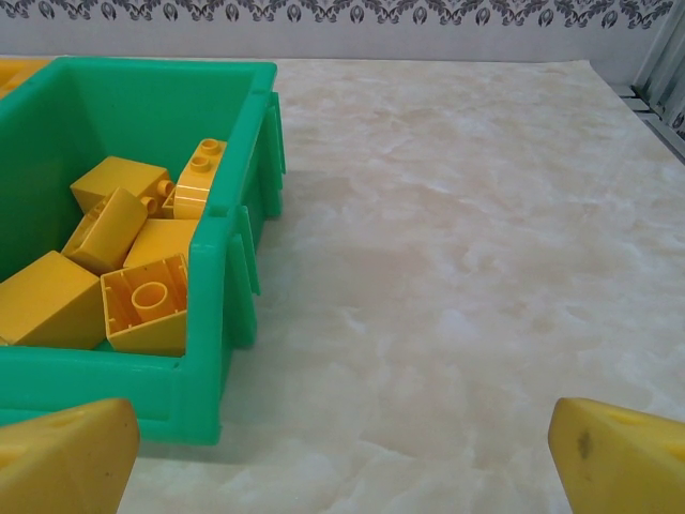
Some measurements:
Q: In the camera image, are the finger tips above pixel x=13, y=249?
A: No.
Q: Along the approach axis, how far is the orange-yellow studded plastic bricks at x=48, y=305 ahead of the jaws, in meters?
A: 0.072 m.
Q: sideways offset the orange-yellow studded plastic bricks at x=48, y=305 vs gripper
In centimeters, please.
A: Left by 11.6 cm.
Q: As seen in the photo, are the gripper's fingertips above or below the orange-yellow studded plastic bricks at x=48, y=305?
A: Below.
